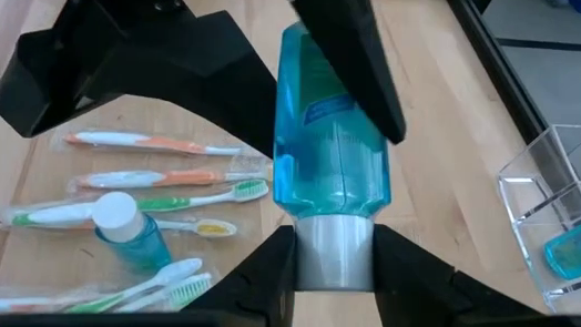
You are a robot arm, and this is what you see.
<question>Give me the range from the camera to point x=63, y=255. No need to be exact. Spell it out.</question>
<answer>Two hundred fifty-eight millimetres</answer>
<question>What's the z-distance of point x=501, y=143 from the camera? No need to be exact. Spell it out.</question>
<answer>Three hundred eighty-eight millimetres</answer>
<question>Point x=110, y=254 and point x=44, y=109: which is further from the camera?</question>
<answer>Point x=110, y=254</answer>
